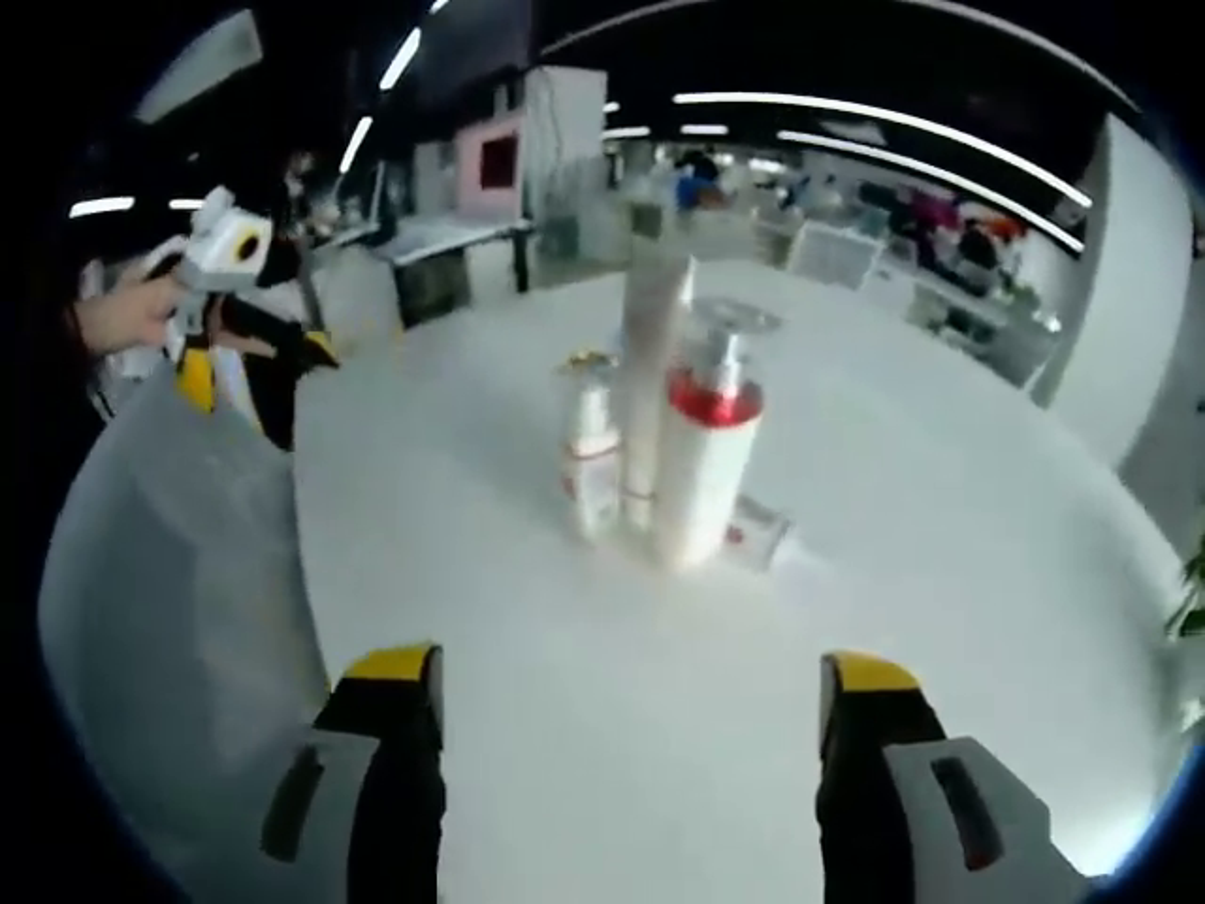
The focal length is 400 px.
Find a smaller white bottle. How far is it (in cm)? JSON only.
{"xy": [592, 434], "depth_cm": 20.7}
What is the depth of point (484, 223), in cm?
65.6
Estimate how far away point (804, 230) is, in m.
1.337
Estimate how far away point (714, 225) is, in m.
2.343
